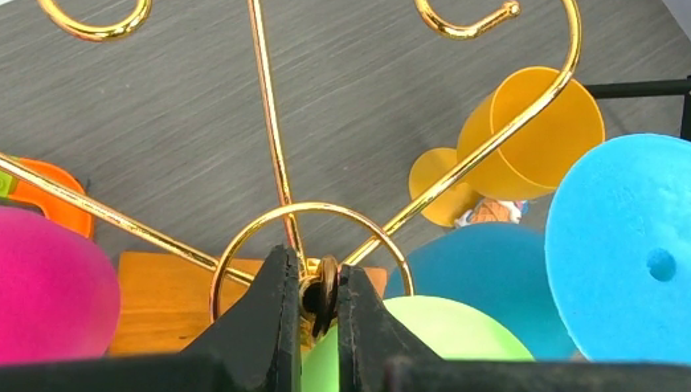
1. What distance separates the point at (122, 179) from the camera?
18.4 in.
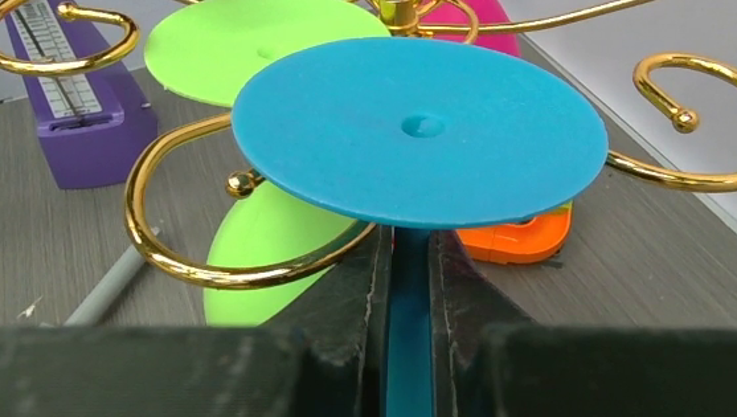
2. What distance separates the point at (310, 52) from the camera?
5.3 in.
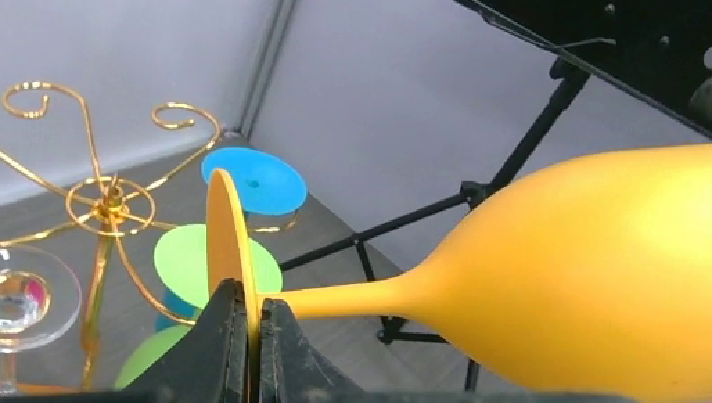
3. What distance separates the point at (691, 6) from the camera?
24.5 in.
